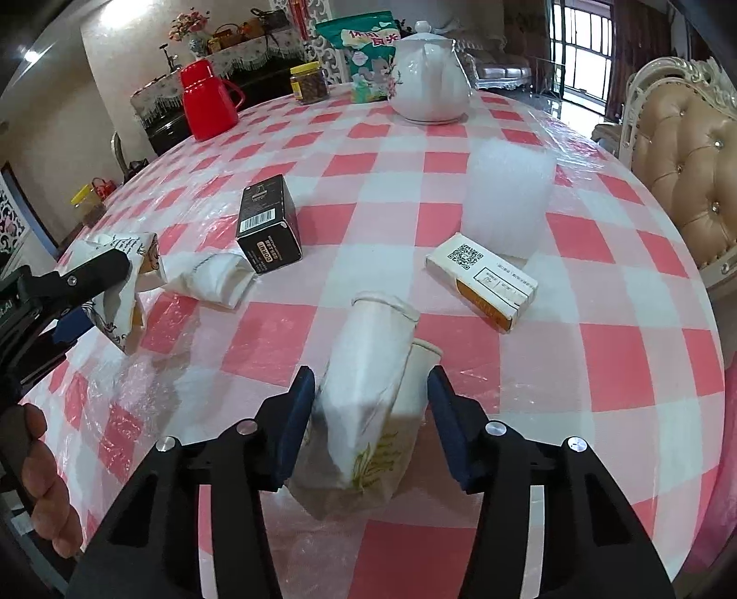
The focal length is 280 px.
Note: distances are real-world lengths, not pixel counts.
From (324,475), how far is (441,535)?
63mm

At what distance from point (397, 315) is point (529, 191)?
104 mm

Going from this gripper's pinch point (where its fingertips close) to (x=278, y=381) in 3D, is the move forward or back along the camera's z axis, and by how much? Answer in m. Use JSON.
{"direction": "forward", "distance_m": 0.024}

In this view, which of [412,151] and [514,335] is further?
[412,151]

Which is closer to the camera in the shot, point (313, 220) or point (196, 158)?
point (313, 220)

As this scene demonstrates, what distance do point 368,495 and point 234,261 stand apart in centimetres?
17.0

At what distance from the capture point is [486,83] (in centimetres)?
270.0

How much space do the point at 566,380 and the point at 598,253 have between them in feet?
0.40

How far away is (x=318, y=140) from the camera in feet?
1.23

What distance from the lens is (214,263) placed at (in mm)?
185

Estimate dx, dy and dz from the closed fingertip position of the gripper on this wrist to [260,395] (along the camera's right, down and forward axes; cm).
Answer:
(-6.5, 1.6, 2.0)

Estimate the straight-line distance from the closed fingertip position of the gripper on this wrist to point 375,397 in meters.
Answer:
0.03

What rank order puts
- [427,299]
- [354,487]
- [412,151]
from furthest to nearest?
[412,151] → [427,299] → [354,487]

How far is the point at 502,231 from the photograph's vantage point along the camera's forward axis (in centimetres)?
16.1

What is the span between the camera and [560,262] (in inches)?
6.77

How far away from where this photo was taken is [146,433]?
138 millimetres

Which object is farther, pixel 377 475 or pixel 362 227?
pixel 362 227

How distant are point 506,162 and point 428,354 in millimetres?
117

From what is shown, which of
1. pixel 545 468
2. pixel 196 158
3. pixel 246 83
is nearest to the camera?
pixel 545 468

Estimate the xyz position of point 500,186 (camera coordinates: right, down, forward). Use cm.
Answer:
(7.4, -6.8, 14.2)

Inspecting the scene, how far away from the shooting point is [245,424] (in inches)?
2.95

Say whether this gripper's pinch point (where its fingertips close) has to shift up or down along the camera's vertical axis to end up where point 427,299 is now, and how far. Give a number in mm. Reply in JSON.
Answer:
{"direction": "up", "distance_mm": 39}

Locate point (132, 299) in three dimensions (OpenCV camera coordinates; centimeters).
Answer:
(-12.7, -0.2, 11.1)

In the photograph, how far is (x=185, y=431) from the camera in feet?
0.46

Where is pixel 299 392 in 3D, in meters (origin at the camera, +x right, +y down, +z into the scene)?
(-0.026, 0.032, 0.097)

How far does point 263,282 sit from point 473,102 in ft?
1.74

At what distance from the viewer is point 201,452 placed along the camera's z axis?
0.220ft
